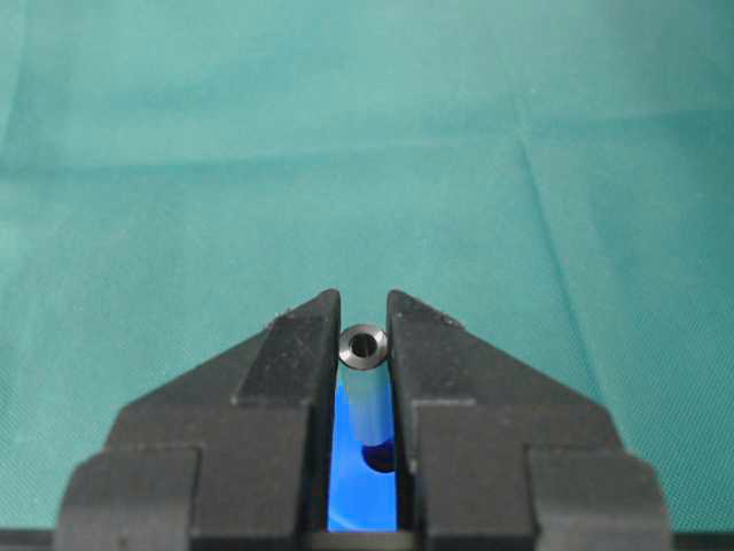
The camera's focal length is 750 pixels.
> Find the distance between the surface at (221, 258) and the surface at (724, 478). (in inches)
They're about 8.2 in apart.
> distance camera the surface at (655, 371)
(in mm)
It's about 282 mm away.
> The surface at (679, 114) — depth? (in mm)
The surface at (679, 114) sits about 354 mm away.
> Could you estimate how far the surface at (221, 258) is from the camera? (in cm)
Somewhere near 31.1 cm.
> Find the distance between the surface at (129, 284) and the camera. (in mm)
305 mm from the camera.
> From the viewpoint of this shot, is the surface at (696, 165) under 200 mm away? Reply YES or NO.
NO.
